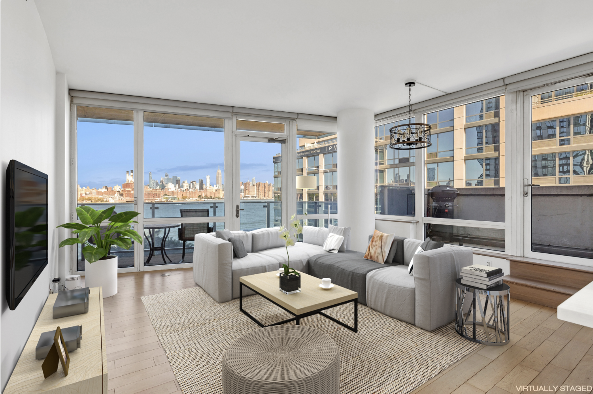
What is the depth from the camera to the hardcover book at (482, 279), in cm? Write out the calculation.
Edges: (459, 274), (504, 274)
True size across the view ~ 36.1 cm
Size in the image = 504 - 459 = 45 px
Focal length ~ 310 px
Depth = focal length * true size / size in the image = 310 * 36.1 / 45 = 248.7 cm
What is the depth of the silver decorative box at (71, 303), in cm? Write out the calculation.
Edges: (53, 305), (88, 305)
True size across the view ~ 25.2 cm
Size in the image = 88 - 53 = 35 px
Depth = focal length * true size / size in the image = 310 * 25.2 / 35 = 223.2 cm
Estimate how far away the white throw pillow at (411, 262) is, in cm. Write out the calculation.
Edges: (421, 247), (408, 273)
True size across the view ~ 29.3 cm
Size in the image = sqrt((421 - 408)**2 + (273 - 247)**2) = 29 px
Depth = focal length * true size / size in the image = 310 * 29.3 / 29 = 313.2 cm
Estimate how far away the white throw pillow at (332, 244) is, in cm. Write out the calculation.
Edges: (337, 234), (329, 251)
True size across the view ~ 25.6 cm
Size in the image = sqrt((337 - 329)**2 + (251 - 234)**2) = 19 px
Depth = focal length * true size / size in the image = 310 * 25.6 / 19 = 417.7 cm
